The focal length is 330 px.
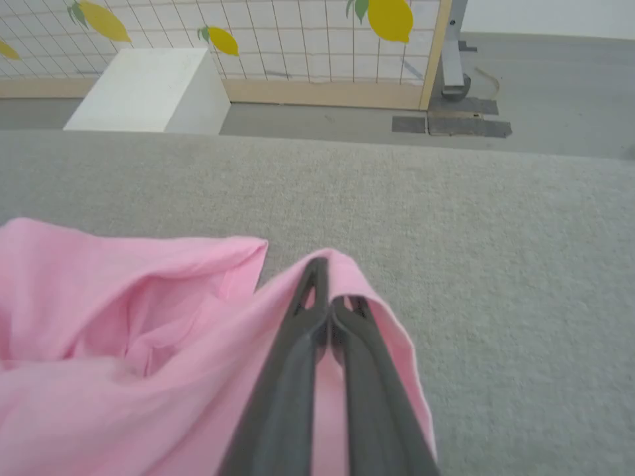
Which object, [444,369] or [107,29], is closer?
[444,369]

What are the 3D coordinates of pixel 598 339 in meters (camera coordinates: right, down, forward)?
(0.136, 0.049, 0.155)

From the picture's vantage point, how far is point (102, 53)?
0.750 meters

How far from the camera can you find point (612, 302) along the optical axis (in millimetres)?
164

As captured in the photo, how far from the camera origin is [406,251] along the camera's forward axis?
0.615ft

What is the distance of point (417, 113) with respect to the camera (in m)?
0.741

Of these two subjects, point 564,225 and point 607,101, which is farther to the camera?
point 607,101

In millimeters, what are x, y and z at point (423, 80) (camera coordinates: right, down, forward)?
(220, -327, 676)

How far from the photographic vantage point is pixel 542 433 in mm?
137

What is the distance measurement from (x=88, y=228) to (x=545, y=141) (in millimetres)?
802

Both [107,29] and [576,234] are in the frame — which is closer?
[576,234]

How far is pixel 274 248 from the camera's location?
0.638 ft

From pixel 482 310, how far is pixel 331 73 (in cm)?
66.4

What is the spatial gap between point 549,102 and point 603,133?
12.9 cm

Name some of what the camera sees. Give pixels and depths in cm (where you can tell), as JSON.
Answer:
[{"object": "white box", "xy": [150, 89], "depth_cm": 64.7}, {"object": "garment", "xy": [110, 344]}]

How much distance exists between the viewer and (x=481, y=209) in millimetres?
202

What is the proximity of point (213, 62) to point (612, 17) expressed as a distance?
838 mm

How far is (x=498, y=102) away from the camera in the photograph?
73.6 centimetres
